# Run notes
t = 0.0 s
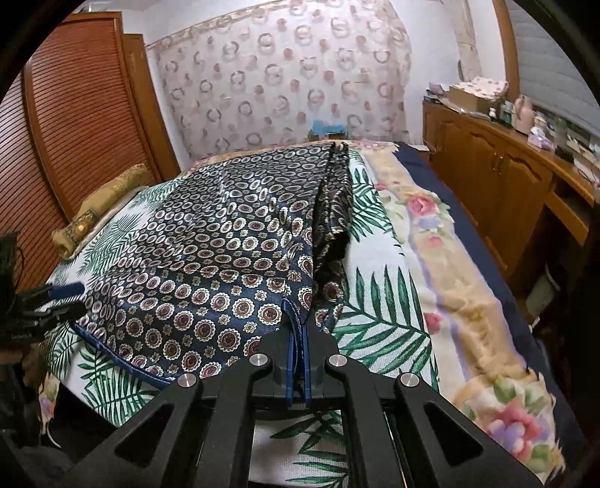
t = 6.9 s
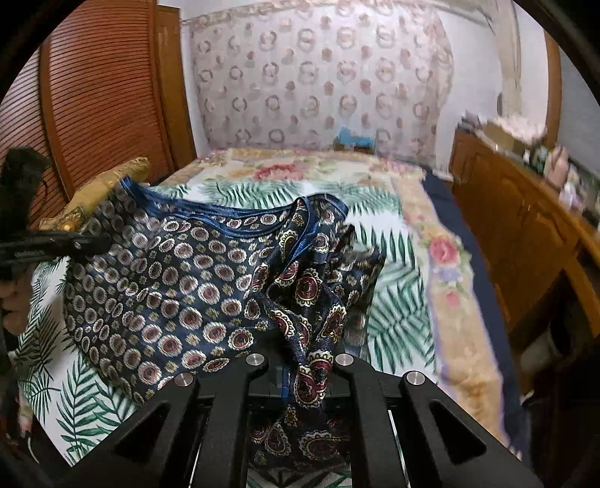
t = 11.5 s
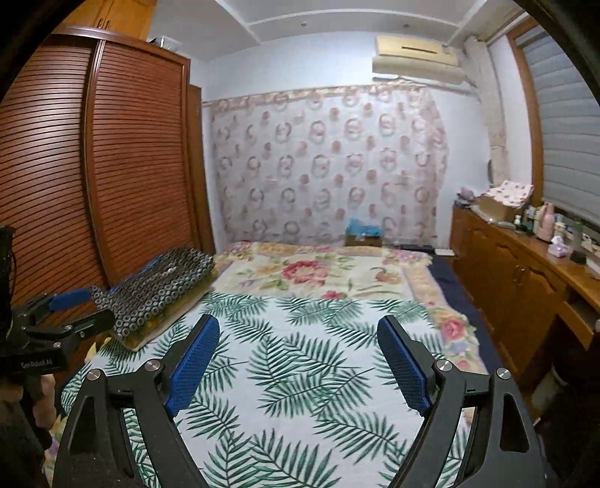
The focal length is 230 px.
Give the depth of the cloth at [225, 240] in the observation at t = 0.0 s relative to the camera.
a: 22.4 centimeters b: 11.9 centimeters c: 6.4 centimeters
a

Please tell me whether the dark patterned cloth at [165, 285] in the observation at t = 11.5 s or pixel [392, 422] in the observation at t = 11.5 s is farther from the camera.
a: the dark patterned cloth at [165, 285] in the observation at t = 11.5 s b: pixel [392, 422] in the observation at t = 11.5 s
a

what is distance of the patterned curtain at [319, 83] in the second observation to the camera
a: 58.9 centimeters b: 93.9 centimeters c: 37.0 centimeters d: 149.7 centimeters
d

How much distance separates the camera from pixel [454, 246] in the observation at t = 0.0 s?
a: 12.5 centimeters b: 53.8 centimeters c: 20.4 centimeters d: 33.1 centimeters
b

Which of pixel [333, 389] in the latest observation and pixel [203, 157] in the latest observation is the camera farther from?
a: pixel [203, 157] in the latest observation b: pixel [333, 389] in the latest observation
a

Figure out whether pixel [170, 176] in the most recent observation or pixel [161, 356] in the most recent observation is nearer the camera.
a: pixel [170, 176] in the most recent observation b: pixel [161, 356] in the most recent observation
b

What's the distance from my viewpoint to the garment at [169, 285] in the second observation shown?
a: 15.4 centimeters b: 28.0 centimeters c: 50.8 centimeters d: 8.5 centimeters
a

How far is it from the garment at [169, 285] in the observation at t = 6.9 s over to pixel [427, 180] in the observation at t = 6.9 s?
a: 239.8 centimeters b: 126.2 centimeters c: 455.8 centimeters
b

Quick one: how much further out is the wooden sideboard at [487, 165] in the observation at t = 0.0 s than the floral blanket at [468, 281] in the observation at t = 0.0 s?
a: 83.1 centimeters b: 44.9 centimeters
b

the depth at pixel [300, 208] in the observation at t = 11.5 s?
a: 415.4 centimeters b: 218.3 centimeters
b

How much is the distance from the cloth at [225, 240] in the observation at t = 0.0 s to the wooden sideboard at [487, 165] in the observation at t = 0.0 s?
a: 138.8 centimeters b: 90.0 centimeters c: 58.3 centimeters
a

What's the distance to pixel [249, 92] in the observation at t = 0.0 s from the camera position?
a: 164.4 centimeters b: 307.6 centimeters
a

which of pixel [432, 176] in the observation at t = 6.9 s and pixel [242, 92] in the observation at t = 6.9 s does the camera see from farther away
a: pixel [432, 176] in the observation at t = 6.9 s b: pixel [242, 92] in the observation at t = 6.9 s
b

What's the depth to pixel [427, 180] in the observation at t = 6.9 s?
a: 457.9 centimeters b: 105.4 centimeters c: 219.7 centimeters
b

